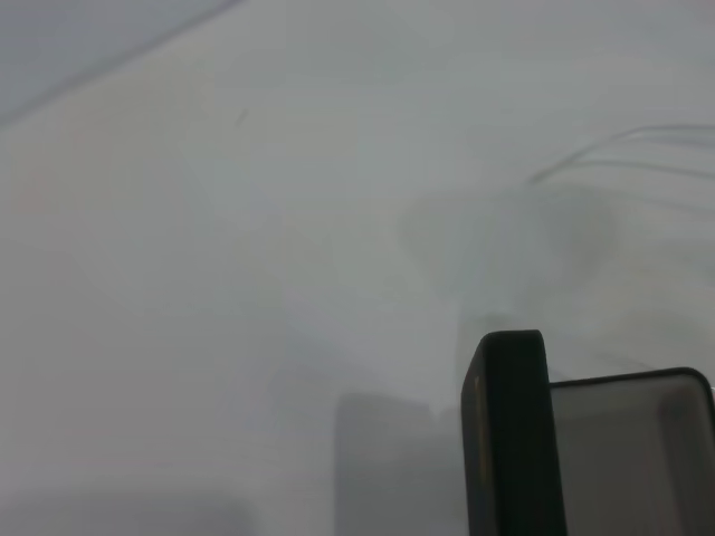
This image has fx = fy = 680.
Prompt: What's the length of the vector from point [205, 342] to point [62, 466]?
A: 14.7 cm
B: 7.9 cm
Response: B

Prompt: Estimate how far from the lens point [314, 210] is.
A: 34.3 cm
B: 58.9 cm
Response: A

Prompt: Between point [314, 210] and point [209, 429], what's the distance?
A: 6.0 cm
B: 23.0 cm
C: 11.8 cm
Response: C

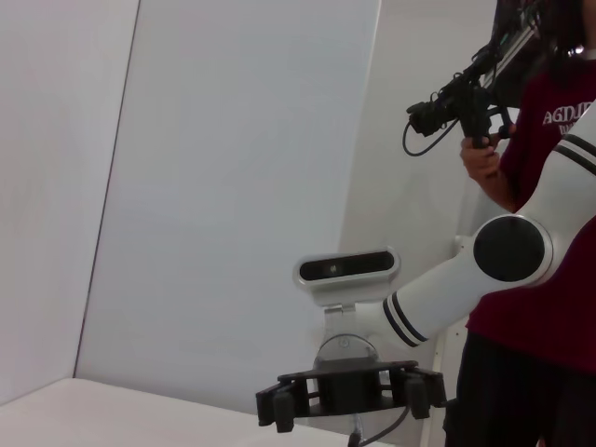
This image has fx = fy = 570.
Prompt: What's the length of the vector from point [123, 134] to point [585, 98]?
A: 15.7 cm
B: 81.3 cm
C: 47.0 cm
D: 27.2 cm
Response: B

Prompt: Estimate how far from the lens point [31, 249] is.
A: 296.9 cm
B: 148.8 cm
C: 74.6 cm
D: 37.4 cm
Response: C

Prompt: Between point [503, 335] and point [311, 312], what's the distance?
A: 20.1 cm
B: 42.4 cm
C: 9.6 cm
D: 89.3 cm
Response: B

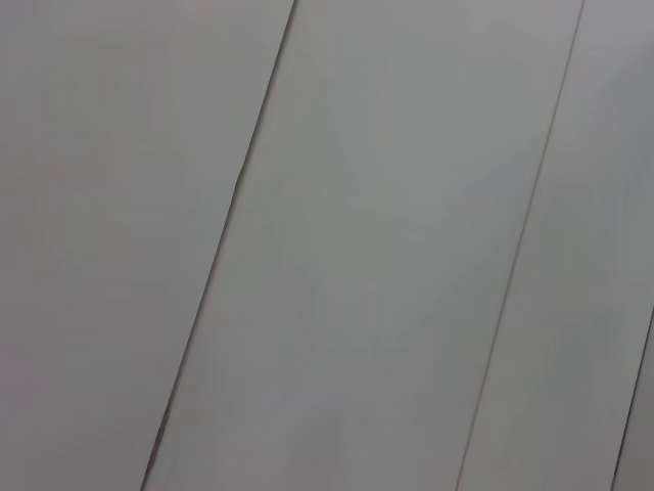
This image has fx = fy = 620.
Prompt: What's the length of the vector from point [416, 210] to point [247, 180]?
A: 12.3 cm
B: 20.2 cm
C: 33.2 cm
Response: B

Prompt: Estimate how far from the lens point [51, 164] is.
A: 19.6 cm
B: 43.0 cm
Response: B

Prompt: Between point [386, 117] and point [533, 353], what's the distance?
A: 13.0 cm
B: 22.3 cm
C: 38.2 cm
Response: C

